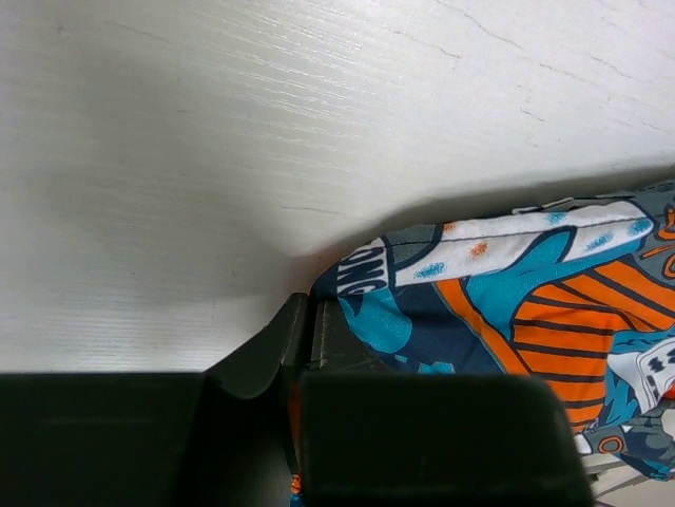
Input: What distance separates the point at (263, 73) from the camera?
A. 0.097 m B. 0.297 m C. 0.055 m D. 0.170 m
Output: A.
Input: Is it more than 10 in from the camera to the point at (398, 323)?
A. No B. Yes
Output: A.
